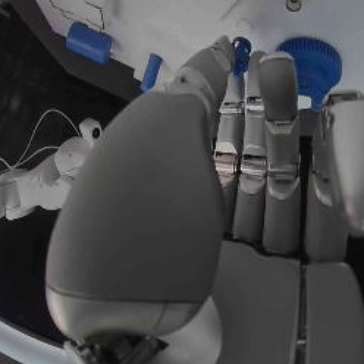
The blue cylinder seen at x=88, y=41 vs point x=288, y=44: how much deeper into the scene is the first?
a) 0.133 metres b) 0.196 metres c) 0.289 metres d) 0.090 metres

d

depth check: the blue gear seen at x=308, y=68 vs point x=81, y=7, which is farther
a) point x=81, y=7 b) the blue gear seen at x=308, y=68

a

What's the range from the camera to point x=146, y=25?
a) 0.098 metres b) 0.176 metres c) 0.316 metres d) 0.566 metres

b

